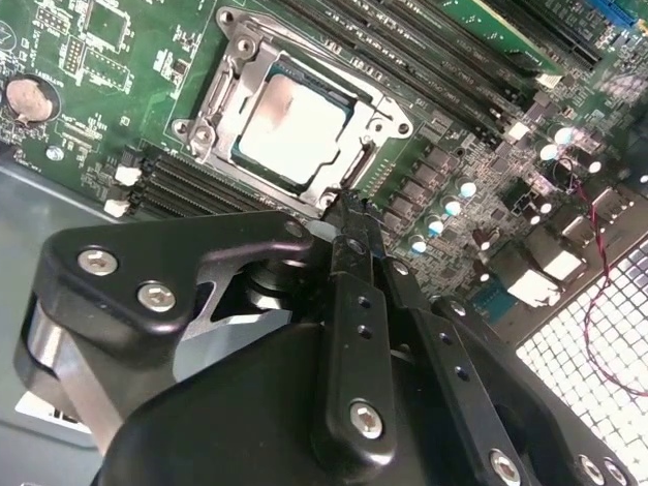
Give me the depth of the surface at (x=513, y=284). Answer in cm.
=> 21.4 cm
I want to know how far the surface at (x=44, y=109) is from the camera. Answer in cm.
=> 19.2 cm
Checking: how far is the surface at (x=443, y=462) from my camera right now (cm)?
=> 6.9 cm
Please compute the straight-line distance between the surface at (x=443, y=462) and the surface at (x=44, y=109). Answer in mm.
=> 220 mm
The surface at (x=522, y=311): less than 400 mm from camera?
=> yes
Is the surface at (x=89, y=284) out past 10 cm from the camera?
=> no
